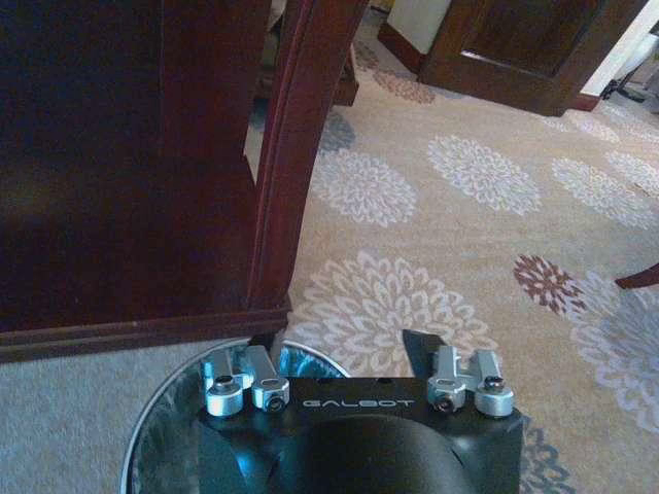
[request] How far does the camera sit from the spot at (534, 238) in millimeters? No need to be exact. Write numbers in words.
[reply] One thousand one hundred ninety-seven millimetres
[request] Is the spot at (42, 458) less than 800 millimetres out from the lens? Yes or no?
[reply] Yes
[request] Farther one, the spot at (277, 185) or the spot at (618, 153)?
[reply] The spot at (618, 153)
